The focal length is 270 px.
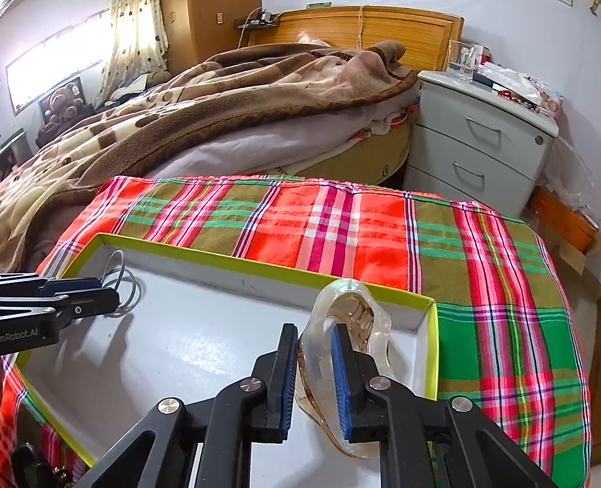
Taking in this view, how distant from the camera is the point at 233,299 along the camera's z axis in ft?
0.57

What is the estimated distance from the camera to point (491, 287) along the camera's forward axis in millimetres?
167

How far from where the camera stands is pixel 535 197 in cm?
62.7

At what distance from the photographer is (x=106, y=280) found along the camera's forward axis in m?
0.19

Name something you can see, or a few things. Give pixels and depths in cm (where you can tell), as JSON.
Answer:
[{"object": "brown blanket", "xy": [184, 104]}, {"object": "grey nightstand", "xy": [479, 139], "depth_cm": 54.2}, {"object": "grey hair tie", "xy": [129, 286]}]

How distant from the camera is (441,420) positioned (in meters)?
0.06

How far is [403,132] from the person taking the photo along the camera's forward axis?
70.1 centimetres

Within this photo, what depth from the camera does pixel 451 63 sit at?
0.51 meters

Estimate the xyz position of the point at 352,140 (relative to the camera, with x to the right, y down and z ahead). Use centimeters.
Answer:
(12.3, -25.5, 61.0)

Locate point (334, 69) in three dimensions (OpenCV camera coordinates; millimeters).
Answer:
(108, -597, 765)

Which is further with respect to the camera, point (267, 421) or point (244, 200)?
point (244, 200)

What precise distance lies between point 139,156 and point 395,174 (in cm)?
70.2

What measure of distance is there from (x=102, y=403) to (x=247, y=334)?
0.12 m

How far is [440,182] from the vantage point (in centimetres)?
69.8

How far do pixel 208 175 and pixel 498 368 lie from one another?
0.48 meters

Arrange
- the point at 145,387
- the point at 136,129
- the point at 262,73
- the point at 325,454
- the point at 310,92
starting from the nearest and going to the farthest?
1. the point at 325,454
2. the point at 145,387
3. the point at 310,92
4. the point at 136,129
5. the point at 262,73

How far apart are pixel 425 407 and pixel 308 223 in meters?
0.17

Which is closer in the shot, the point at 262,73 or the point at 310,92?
the point at 310,92
